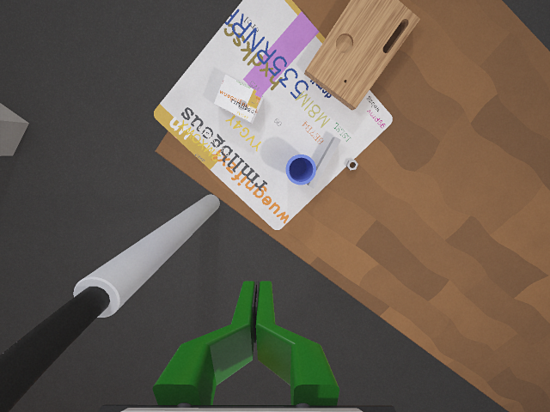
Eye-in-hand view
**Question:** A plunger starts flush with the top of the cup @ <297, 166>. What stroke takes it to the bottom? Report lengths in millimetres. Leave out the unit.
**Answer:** 55

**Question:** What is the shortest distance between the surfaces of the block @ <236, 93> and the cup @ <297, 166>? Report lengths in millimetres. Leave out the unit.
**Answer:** 84

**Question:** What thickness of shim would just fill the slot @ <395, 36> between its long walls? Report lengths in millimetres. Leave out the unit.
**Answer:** 11

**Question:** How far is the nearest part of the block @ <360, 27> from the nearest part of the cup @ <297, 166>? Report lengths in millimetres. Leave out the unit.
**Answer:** 103

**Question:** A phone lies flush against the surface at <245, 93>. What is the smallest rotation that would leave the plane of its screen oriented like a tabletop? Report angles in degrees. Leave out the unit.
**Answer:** 0

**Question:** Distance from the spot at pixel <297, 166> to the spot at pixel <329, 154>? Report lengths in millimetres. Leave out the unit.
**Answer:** 57

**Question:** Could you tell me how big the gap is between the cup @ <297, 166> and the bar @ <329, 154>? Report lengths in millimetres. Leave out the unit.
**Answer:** 7

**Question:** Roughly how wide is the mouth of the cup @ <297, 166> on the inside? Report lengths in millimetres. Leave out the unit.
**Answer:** 36

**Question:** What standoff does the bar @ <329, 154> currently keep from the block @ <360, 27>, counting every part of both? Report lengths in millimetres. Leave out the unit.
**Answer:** 51

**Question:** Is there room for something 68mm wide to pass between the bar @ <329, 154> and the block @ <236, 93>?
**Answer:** yes

